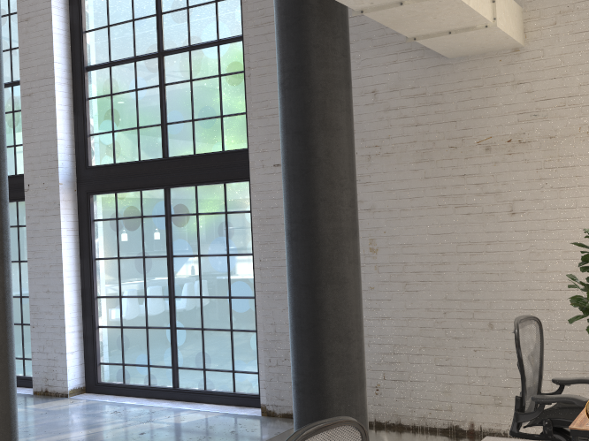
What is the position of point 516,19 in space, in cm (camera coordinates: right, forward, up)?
(164, 583, 148)

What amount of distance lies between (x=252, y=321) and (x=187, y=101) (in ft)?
7.67

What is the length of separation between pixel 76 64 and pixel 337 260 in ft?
15.7

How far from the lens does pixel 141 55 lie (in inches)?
327

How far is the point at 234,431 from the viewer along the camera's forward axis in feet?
21.9

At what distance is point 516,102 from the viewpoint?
19.9ft

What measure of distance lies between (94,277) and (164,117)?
6.49ft

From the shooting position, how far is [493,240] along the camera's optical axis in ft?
20.2

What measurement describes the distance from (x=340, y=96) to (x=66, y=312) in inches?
180

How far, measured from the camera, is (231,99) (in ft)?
25.4

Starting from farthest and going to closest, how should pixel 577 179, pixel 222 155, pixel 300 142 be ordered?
pixel 222 155
pixel 577 179
pixel 300 142

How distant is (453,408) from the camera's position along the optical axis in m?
6.33

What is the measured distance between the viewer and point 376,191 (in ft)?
21.8

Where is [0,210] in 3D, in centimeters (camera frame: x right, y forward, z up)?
(-108, 287, 4)

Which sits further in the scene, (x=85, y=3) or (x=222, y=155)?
(x=85, y=3)

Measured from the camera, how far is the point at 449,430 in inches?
250

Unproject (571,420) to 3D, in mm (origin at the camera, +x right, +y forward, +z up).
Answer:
(1519, 4331, -1096)

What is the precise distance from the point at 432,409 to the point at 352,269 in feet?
5.68

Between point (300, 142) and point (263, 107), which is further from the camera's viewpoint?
point (263, 107)

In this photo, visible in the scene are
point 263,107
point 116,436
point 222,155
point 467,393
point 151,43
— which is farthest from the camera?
point 151,43

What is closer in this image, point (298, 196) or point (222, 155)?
point (298, 196)

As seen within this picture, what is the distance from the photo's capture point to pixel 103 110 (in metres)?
8.59

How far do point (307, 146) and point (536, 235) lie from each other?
1965 millimetres
